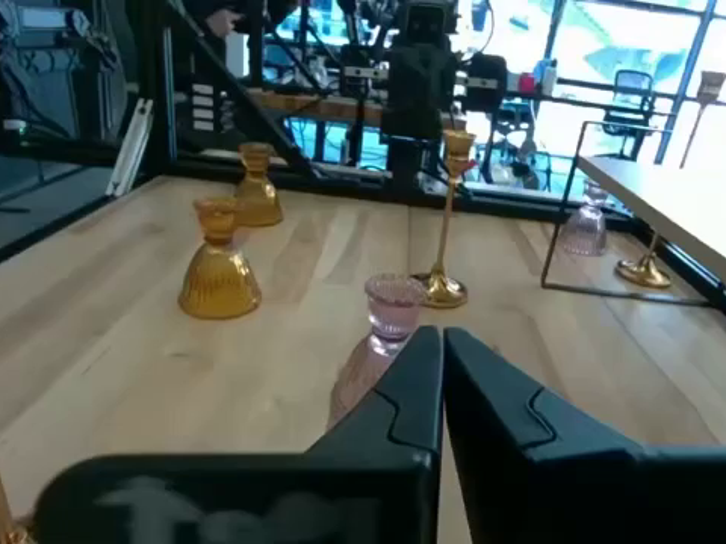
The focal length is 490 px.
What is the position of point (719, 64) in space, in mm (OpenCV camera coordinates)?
(2678, -1566, 3442)

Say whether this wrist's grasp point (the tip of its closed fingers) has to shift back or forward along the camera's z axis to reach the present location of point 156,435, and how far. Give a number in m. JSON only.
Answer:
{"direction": "forward", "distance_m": 0.186}

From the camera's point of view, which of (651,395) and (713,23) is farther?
(713,23)

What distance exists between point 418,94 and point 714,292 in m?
0.405

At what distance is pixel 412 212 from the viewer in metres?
0.715

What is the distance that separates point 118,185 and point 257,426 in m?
0.486

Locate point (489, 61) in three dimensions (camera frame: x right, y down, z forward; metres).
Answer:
(0.140, -0.233, 0.529)

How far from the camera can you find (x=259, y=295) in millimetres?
443

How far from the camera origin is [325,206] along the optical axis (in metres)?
0.697

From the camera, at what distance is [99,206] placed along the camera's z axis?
615 mm

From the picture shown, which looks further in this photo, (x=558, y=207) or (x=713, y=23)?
(x=713, y=23)

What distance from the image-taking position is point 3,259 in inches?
18.57

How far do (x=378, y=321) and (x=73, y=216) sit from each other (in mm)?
447

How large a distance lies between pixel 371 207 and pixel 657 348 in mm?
415

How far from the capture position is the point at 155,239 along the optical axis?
0.541 metres

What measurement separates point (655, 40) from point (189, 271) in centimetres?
419.4

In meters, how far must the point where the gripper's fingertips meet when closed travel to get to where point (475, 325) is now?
0.342

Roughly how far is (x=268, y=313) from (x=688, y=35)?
168.51 inches

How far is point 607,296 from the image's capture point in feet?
1.685

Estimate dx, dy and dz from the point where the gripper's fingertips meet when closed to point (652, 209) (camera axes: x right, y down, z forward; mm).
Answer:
(176, -60, 207)

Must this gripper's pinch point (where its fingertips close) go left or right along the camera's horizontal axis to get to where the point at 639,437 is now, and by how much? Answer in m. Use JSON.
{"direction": "right", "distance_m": 0.168}

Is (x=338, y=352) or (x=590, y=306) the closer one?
(x=338, y=352)

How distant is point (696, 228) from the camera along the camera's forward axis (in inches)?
10.84

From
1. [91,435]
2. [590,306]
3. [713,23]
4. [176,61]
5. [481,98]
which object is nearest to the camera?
[91,435]

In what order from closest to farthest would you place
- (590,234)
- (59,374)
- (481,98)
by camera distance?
(59,374) → (481,98) → (590,234)

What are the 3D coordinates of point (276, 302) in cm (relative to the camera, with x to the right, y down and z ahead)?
(-7.6, 2.7, 44.5)

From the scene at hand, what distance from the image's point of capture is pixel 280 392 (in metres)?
0.338
